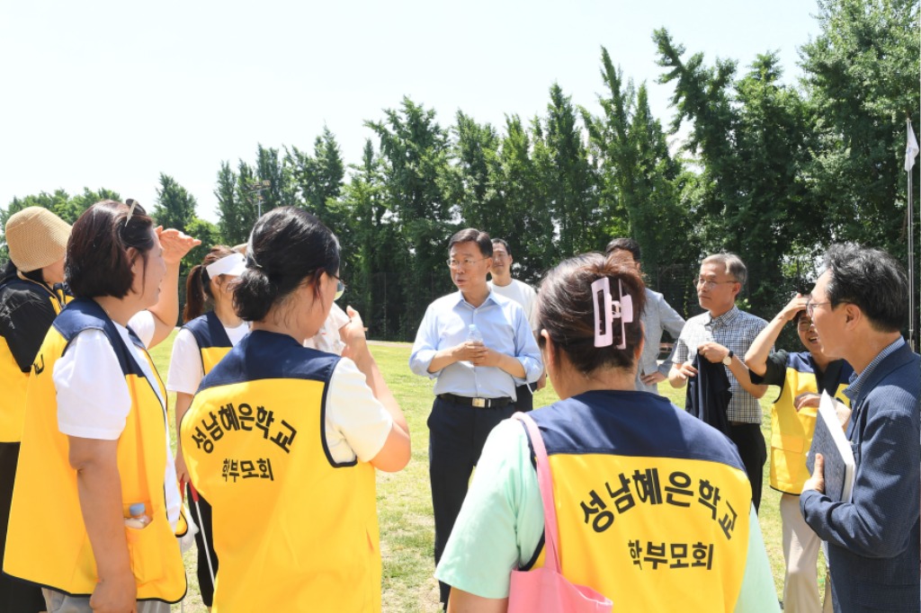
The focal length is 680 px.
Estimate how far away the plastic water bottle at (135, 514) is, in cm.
214.3
